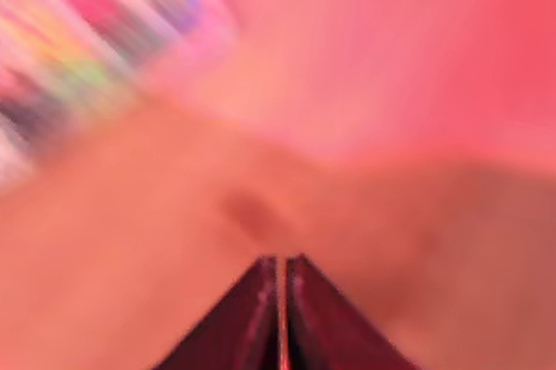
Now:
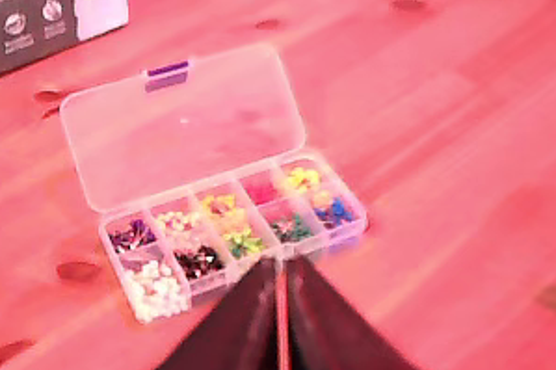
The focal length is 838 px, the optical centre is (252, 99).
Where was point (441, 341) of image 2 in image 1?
[336, 135]
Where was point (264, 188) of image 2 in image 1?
out of view
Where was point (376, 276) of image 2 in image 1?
[248, 74]
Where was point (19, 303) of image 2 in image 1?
out of view
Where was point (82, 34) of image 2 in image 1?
out of view
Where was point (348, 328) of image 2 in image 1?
on the gripper
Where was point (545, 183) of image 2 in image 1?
out of view
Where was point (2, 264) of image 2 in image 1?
out of view
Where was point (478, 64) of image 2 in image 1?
out of view
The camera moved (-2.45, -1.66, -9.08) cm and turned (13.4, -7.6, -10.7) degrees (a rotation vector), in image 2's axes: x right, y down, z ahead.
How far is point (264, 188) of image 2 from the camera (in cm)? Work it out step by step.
Same point in image 1: out of view, so can't triangulate
Depth: about 44.9 cm
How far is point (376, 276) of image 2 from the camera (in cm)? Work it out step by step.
Same point in image 1: (248, 74)
Lens distortion: small
Corrected for the turn = (248, 74) rotated by (-13.4, 7.6, 10.7) degrees = (347, 282)
Shift in x = 347 - 376 = -29 px
Pixels from centre = 347 - 252 = 95 px
Depth = (focal length * move right - pixels from centre * move ahead) / shift = (838 * (-2.45) - 95 * (-9.08)) / (-29) = (-2053.1 - (-862.6)) / (-29) = -1190.5 / (-29) = 41.1 cm
